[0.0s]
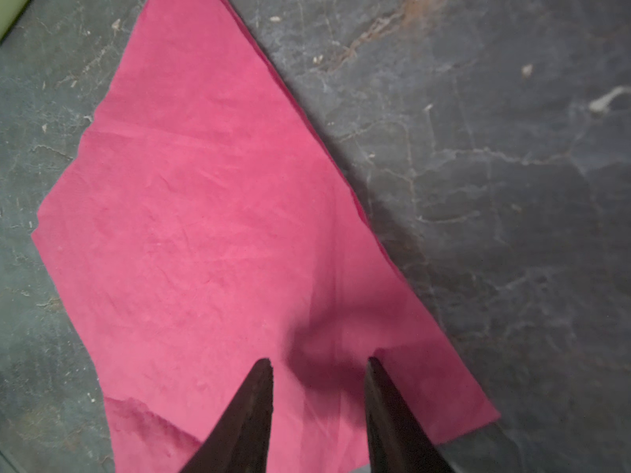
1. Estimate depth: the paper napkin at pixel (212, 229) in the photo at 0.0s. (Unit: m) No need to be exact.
0.12
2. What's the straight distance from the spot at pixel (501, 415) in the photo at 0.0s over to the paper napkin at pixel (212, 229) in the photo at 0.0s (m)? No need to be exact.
0.12
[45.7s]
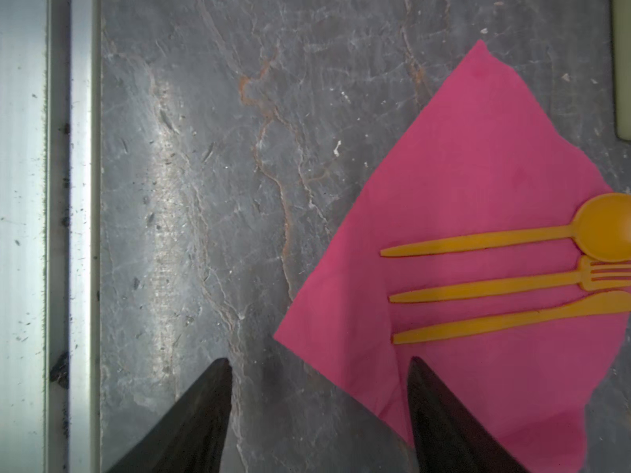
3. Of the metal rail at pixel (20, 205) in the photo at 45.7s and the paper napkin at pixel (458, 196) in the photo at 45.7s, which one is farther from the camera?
paper napkin
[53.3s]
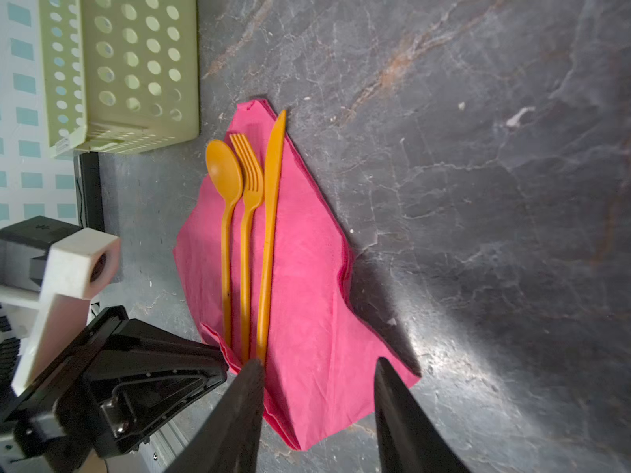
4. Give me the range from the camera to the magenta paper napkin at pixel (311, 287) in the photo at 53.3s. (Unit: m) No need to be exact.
0.16
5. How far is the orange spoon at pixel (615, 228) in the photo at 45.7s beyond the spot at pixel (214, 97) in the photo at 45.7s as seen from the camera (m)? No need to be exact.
0.03
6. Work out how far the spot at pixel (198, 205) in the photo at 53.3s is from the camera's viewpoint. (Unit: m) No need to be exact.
0.24
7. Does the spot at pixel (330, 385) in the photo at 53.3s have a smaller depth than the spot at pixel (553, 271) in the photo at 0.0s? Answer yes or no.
No
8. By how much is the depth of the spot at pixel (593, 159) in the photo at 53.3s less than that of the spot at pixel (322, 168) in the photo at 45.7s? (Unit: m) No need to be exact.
0.06
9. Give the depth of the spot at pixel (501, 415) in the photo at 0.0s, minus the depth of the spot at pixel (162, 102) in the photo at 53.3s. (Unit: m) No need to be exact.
-0.13
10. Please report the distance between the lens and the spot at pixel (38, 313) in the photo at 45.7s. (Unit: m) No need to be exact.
0.12
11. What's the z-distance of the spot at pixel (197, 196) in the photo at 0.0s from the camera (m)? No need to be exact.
0.12
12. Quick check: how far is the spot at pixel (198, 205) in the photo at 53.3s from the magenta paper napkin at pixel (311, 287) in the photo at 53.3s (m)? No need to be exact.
0.14
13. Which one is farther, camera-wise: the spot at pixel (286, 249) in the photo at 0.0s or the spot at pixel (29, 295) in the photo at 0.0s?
spot at pixel (29, 295) in the photo at 0.0s
